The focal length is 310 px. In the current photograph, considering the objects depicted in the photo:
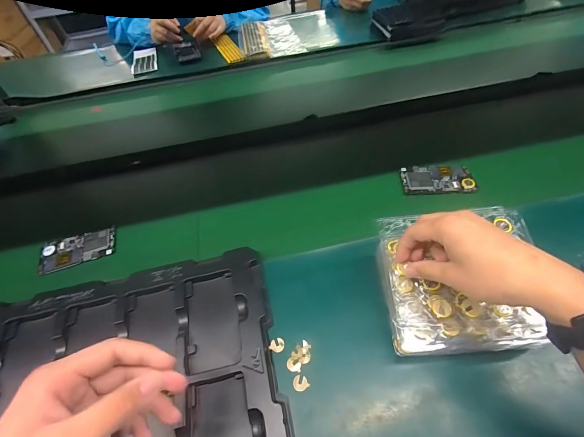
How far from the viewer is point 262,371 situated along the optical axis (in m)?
0.37

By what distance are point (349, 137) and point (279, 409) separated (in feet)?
3.66

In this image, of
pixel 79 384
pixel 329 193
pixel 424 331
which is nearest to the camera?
pixel 79 384

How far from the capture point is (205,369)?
1.250ft

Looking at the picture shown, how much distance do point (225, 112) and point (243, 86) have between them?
14.8 centimetres

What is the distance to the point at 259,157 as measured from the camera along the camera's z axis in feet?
4.22

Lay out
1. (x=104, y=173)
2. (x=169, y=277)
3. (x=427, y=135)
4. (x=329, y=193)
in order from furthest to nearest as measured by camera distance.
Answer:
(x=329, y=193), (x=427, y=135), (x=104, y=173), (x=169, y=277)

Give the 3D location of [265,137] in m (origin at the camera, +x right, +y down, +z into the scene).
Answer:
(-0.108, -0.331, 1.282)

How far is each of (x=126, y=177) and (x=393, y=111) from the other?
0.99 metres

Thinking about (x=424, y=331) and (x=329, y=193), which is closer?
(x=424, y=331)

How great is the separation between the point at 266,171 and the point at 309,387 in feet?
3.31

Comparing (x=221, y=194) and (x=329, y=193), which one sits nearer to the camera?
(x=221, y=194)

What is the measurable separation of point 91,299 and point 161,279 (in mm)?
101

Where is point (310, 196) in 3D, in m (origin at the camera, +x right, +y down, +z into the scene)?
(0.080, -0.098, 1.379)

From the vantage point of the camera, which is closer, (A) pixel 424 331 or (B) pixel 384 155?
(A) pixel 424 331

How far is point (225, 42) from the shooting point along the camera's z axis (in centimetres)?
100.3

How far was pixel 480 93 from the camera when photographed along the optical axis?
110.9 centimetres

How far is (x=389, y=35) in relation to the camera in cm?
87.9

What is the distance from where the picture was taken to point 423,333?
0.35 m

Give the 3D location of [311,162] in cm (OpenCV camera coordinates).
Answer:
(8.2, -23.5, 131.4)

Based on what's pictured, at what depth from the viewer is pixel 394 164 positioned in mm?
1281

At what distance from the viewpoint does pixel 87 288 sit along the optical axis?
1.516 feet

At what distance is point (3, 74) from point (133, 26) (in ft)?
2.85
